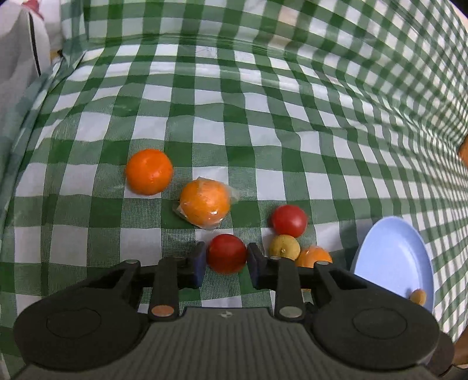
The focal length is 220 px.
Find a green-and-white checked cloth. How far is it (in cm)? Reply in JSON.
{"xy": [234, 117], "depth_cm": 23.7}
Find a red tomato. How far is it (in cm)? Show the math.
Position in the image: (227, 253)
Endpoints: (226, 233), (226, 274)
Size in the image = 274 - 233 = 41 px
True size ~ 2.9 cm
Depth = focal length * true size / size in the image = 220 * 2.9 / 41 = 15.6 cm
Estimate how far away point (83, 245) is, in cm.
14.1
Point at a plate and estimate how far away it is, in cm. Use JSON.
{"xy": [395, 257], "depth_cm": 21.5}
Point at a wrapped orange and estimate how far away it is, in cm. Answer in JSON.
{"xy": [205, 203], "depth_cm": 15.7}
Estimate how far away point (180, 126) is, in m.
0.211
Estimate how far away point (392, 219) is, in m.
0.210
